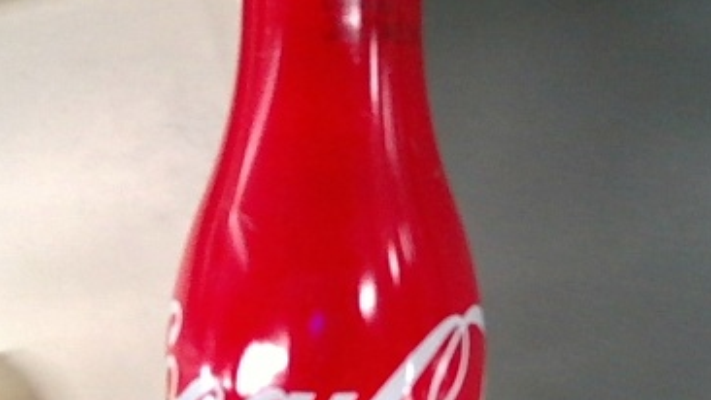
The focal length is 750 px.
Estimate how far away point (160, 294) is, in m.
0.279
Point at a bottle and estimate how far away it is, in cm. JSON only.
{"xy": [329, 342], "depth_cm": 9.1}
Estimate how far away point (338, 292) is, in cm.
9.2
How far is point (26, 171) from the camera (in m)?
0.271
